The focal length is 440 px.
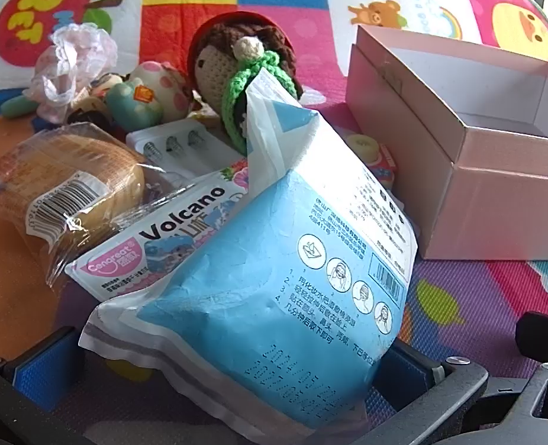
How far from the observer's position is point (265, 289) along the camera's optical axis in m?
0.11

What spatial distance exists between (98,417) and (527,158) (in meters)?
0.20

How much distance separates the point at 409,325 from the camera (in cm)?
17.1

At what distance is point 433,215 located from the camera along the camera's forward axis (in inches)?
7.53

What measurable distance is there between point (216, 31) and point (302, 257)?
20.1cm

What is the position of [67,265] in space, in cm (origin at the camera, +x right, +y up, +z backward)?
(-7.6, -1.6, -15.1)

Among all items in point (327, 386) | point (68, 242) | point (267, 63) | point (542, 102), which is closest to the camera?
point (327, 386)

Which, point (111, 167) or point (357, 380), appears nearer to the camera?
point (357, 380)

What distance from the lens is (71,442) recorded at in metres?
0.06

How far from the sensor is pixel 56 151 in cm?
18.4

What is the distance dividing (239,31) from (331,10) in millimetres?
232

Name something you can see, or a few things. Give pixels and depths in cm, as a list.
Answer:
- blue packet (279, 264): 11.3 cm

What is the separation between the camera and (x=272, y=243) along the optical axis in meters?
0.12

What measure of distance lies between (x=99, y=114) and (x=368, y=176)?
0.625 feet

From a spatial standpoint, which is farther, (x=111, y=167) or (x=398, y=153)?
(x=398, y=153)

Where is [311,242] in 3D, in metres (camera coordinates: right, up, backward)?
(0.010, -0.006, -0.122)

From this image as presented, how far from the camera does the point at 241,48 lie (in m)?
0.22

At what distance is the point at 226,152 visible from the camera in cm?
24.7
